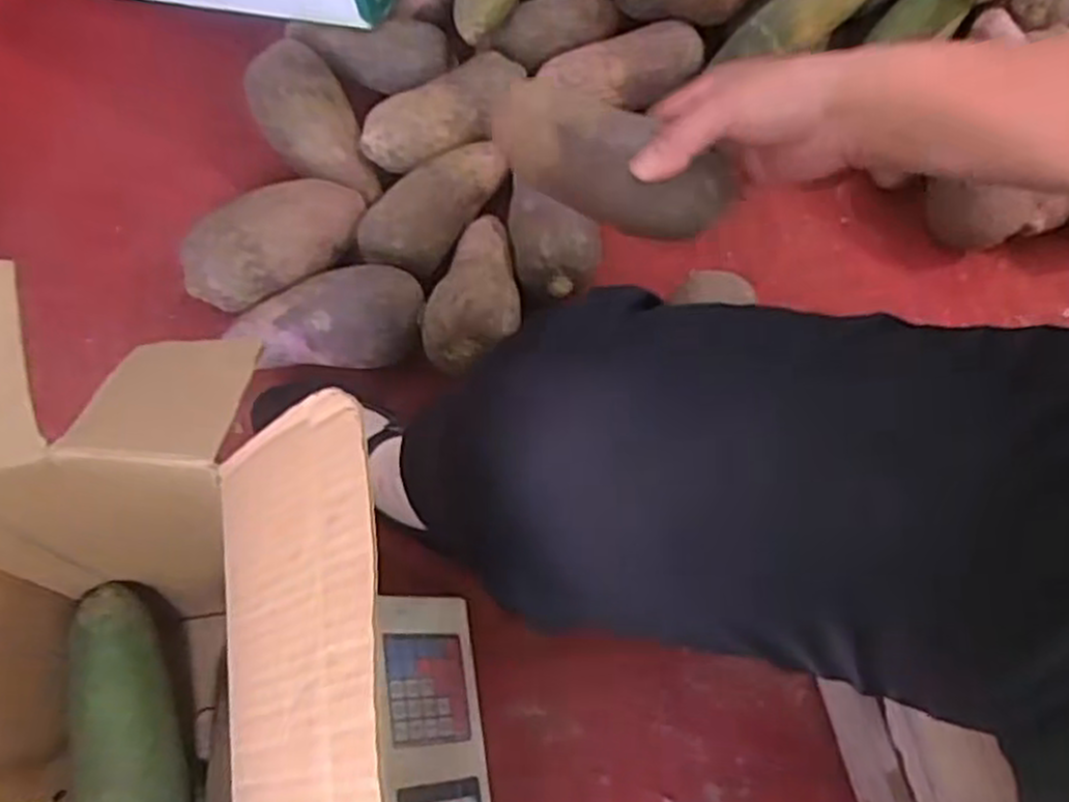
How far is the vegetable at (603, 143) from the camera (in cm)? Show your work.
Edge pixels: (497, 104), (723, 215)
Physical size ≈ 14.7 cm
Size in pixels = √((723 − 497)² + (215 − 104)²) = 252 px
Focal length ≈ 830 px
Depth = focal length × physical size / size in pixels = 830 × 14.7 / 252 = 48.4 cm
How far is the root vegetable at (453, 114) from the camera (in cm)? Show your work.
Edge pixels: (363, 154), (525, 75)
Physical size ≈ 16.2 cm
Size in pixels = √((525 − 363)² + (154 − 75)²) = 180 px
Depth = focal length × physical size / size in pixels = 830 × 16.2 / 180 = 74.7 cm
